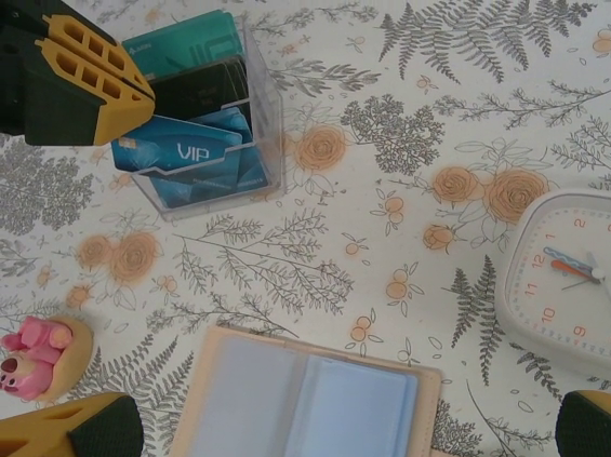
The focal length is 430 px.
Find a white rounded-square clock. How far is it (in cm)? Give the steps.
Position in the image: (595, 285)
Edges: (593, 190), (593, 375)
Apparent span = 375 − 190 = 185 px
Real span ≈ 9.5 cm
Distance from the camera = focal length × real span ÷ apparent span = 430 × 9.5 ÷ 185 = 22.1 cm
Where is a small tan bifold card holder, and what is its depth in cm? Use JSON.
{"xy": [296, 429], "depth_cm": 25.7}
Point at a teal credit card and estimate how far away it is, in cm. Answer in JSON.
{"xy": [200, 40], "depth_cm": 30.9}
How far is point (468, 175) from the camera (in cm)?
28.9
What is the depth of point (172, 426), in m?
0.286
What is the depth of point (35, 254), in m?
0.370
